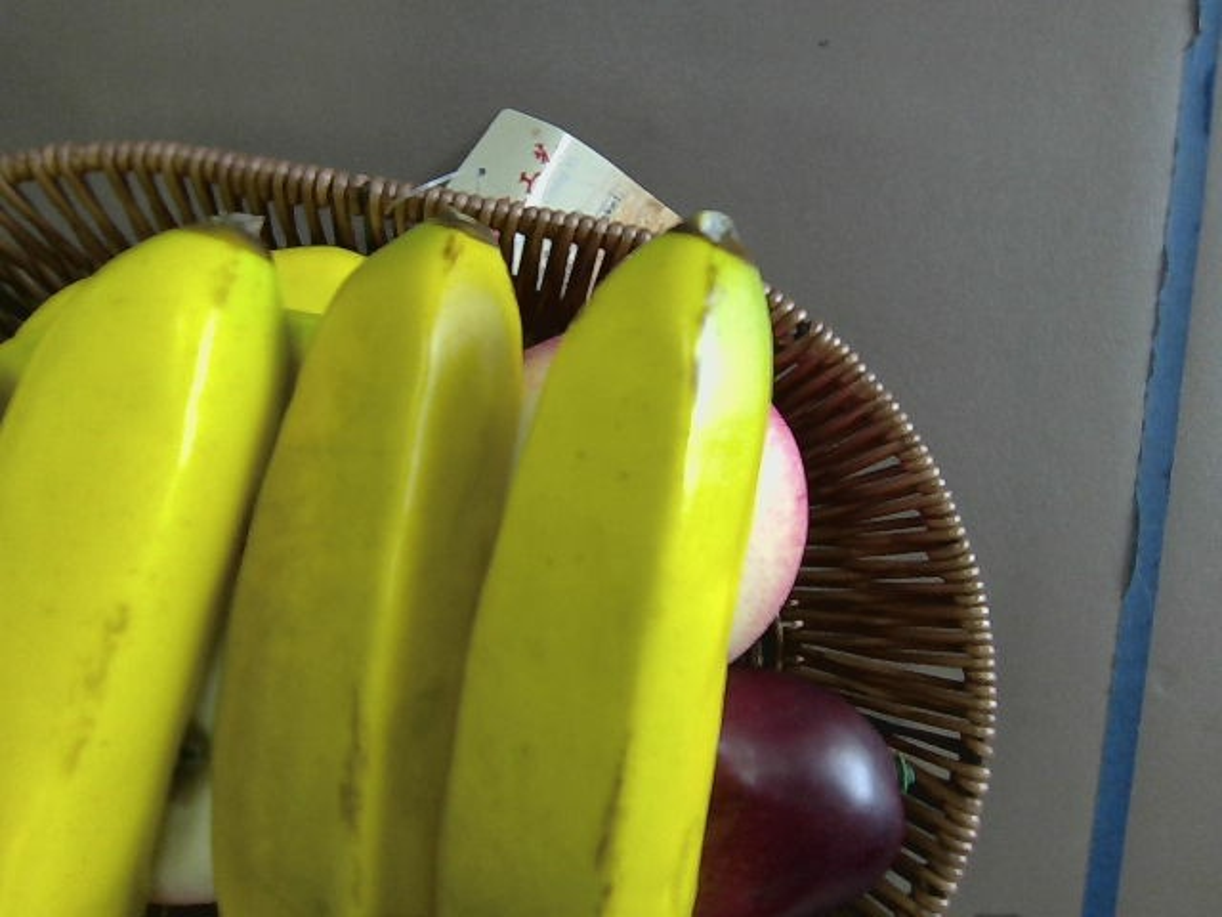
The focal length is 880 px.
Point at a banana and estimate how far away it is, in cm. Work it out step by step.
Location: (388, 472)
Opposite edges: (246, 549), (476, 590)
Apparent span = √((476 - 246)² + (590 - 549)²) = 234 px
Real span ≈ 3.9 cm
Distance = focal length × real span / apparent span = 880 × 3.9 / 234 = 14.7 cm
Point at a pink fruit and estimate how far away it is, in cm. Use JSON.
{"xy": [778, 524], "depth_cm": 17.7}
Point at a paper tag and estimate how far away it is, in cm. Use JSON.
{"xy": [527, 161], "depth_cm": 23.9}
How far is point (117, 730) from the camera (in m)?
0.133
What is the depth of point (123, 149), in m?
0.198
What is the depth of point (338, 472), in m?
0.143
